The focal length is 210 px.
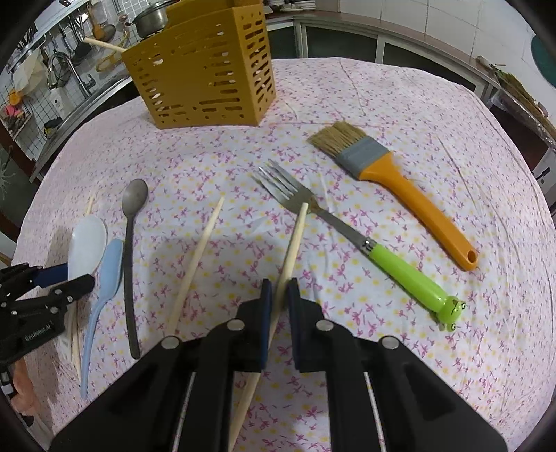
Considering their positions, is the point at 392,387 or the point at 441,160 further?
the point at 441,160

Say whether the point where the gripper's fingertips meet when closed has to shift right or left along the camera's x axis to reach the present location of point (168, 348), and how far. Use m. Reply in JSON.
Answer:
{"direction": "left", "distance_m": 0.041}

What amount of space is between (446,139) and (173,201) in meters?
0.289

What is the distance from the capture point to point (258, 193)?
0.162 metres

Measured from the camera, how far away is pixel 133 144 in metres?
0.231

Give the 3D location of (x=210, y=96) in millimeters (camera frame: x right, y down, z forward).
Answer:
(-71, -136, 182)

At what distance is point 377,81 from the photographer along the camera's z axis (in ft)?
0.776

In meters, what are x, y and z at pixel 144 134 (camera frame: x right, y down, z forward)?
(-0.189, -0.132, 0.237)

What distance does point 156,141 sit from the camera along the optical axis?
222mm

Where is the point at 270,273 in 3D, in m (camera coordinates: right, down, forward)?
(-0.005, 0.028, 0.133)

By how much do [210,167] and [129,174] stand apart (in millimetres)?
113

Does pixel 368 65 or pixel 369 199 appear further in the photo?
pixel 368 65

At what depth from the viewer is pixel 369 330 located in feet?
0.354

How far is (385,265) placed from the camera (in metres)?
0.121

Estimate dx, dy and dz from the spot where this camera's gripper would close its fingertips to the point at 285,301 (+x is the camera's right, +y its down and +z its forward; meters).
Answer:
(0.003, 0.007, -0.006)

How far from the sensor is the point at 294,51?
0.972m

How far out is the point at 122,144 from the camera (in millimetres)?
239

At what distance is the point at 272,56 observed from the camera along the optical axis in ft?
3.010

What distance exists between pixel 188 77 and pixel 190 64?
17 mm

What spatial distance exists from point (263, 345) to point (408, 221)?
129mm

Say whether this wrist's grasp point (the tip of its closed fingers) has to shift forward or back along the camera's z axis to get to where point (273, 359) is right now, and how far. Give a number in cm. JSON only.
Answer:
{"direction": "back", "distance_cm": 2.2}

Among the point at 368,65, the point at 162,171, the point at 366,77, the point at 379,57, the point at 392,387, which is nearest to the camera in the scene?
the point at 392,387

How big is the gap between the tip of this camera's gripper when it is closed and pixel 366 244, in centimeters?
6.1

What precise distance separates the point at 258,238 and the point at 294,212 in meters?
0.031

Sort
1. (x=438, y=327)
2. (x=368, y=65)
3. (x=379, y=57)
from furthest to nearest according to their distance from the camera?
(x=379, y=57), (x=368, y=65), (x=438, y=327)

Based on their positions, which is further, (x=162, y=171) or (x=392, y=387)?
(x=162, y=171)

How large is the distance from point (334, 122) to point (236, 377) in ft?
0.714
